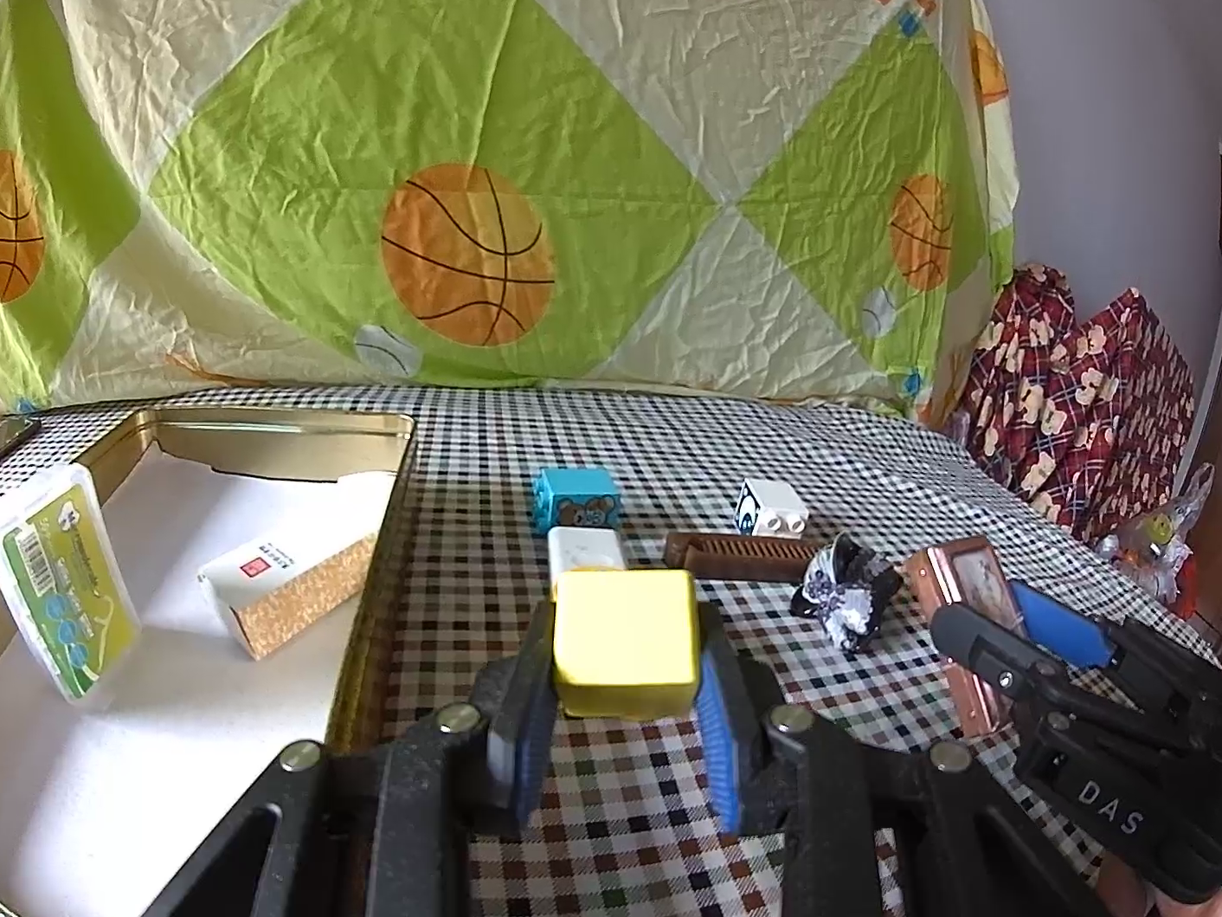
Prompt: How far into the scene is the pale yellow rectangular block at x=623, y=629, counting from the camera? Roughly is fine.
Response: Somewhere near 0.10 meters.

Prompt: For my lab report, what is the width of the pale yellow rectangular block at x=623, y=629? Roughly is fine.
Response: The pale yellow rectangular block at x=623, y=629: about 0.03 meters.

